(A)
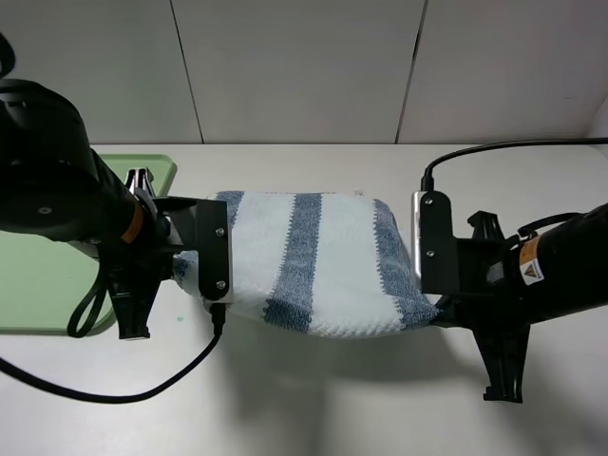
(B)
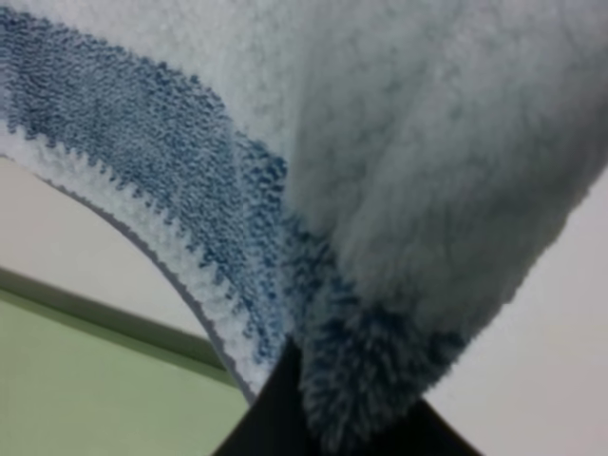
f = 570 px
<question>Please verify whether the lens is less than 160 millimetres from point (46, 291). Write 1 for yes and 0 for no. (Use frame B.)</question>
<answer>0</answer>
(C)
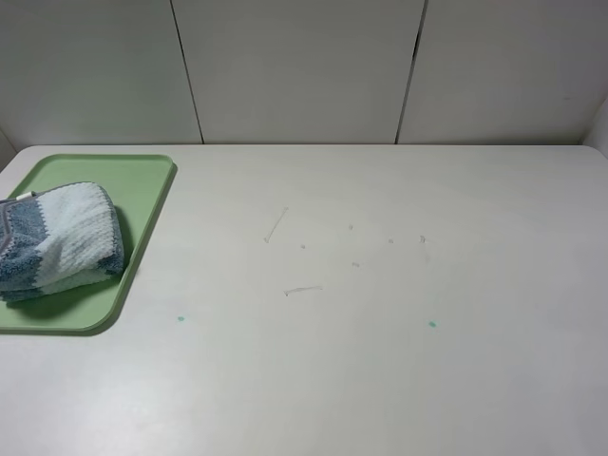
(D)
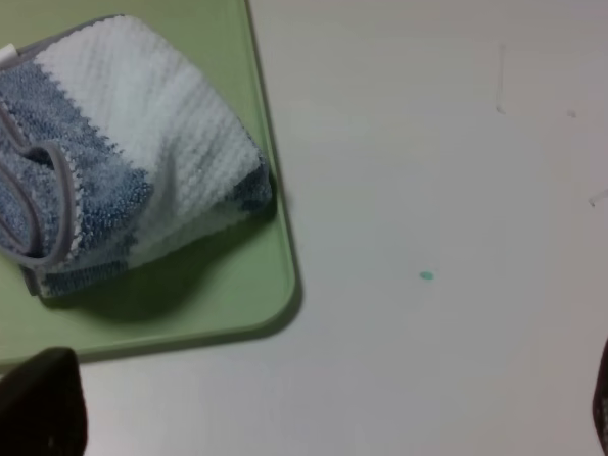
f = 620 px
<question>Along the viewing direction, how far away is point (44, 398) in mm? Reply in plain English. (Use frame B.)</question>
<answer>Measured from the camera, point (44, 398) is 347 millimetres away.</answer>
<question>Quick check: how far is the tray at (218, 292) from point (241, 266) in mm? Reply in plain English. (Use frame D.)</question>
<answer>Point (241, 266) lies at a distance from the tray at (218, 292) of about 24 millimetres.</answer>
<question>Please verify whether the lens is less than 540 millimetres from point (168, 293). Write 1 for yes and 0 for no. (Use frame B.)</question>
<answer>1</answer>
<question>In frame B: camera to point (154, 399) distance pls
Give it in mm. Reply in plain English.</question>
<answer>Relative to the camera, point (154, 399) sits at a depth of 309 millimetres.</answer>
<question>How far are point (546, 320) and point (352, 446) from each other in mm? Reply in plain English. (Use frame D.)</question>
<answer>As the crow flies, point (546, 320) to point (352, 446) is 155 millimetres.</answer>
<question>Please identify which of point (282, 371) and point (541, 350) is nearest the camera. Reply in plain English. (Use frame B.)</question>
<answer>Point (282, 371) and point (541, 350) differ in depth, and the closer of them is point (282, 371).</answer>
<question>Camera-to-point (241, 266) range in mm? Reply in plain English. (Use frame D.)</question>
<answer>The depth of point (241, 266) is 410 millimetres.</answer>
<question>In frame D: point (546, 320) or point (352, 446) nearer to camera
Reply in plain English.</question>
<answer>Between point (546, 320) and point (352, 446), the one that comes first in depth is point (352, 446).</answer>
